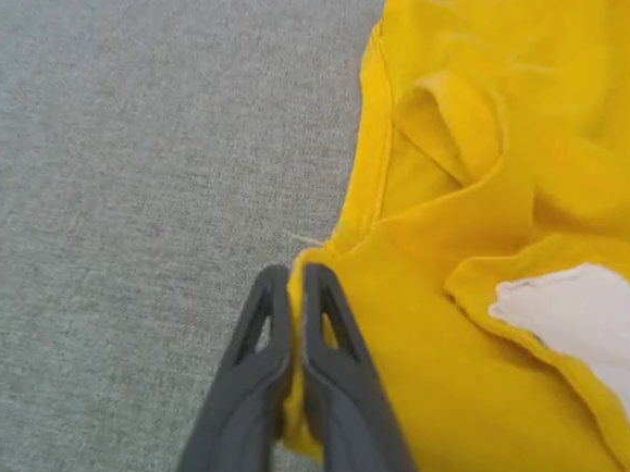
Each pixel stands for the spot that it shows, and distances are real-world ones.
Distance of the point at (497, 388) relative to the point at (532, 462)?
around 1.6cm

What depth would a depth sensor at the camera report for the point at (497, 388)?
around 12.4cm

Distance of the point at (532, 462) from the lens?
around 11.4cm

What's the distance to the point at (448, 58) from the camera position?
around 18.7cm

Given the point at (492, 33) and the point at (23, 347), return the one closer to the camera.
the point at (23, 347)

